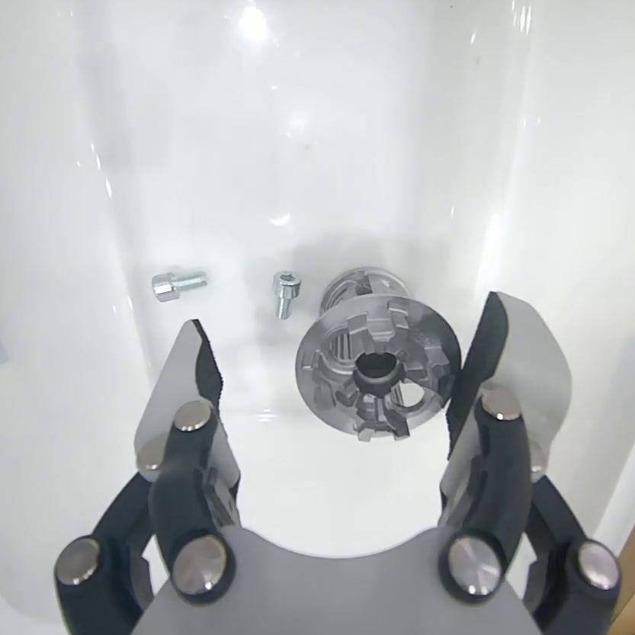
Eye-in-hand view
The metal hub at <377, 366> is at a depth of 4 inches.
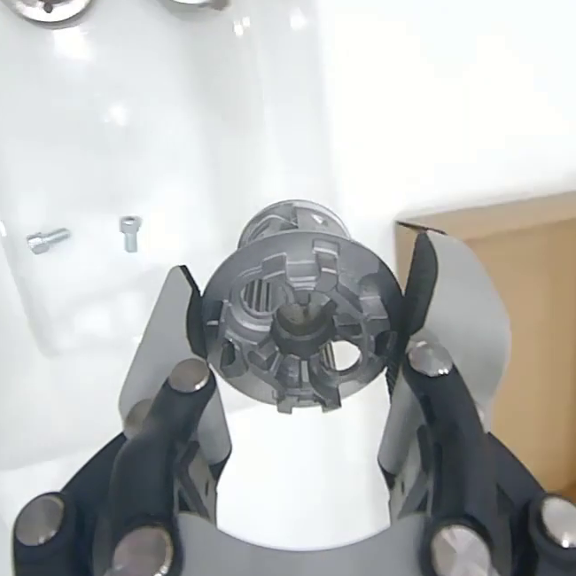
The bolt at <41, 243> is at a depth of 10 inches.
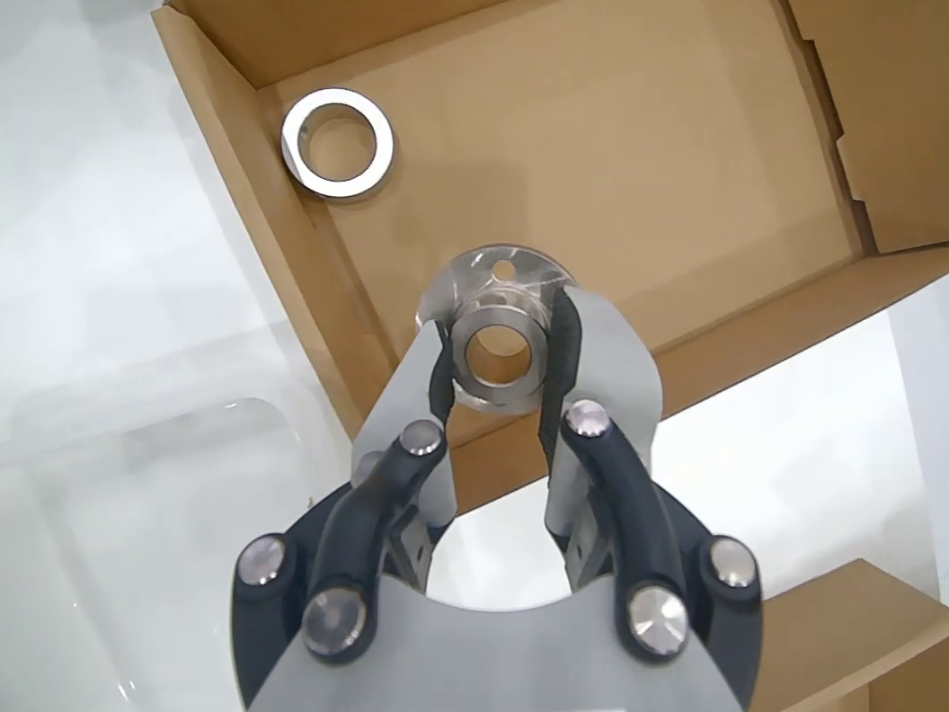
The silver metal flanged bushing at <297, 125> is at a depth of 8 inches.
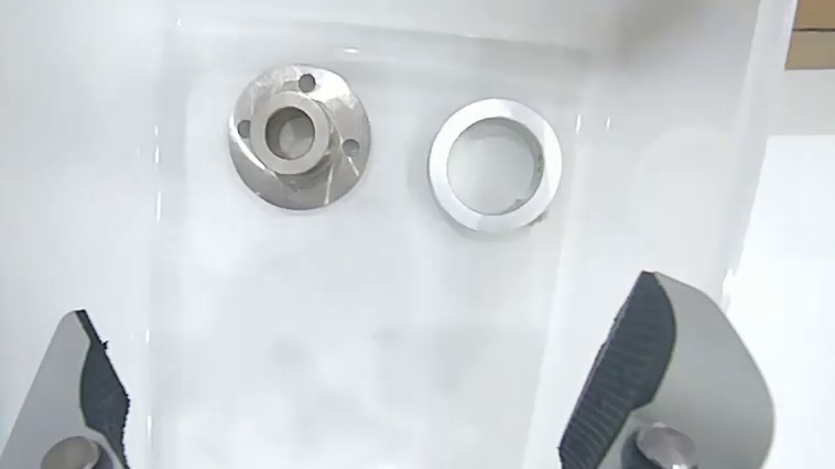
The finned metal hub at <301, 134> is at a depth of 8 inches.
